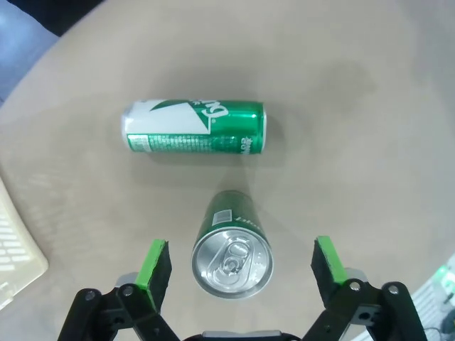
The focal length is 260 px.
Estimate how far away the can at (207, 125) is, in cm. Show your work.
Actual size: about 13.4 cm
Endpoints: (121, 124), (266, 127)
Size in the image = sqrt((266 - 121)^2 + (127 - 124)^2) = 145 px
Distance from the camera = focal length * actual size / size in the image = 260 * 13.4 / 145 = 24.0 cm
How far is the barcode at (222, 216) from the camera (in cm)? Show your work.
Actual size: about 1.3 cm
Endpoints: (212, 219), (231, 214)
Size in the image = sqrt((231 - 212)^2 + (219 - 214)^2) = 20 px
Distance from the camera = focal length * actual size / size in the image = 260 * 1.3 / 20 = 16.9 cm
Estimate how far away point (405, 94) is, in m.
0.264
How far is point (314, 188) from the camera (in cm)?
27.7
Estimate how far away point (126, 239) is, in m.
0.285
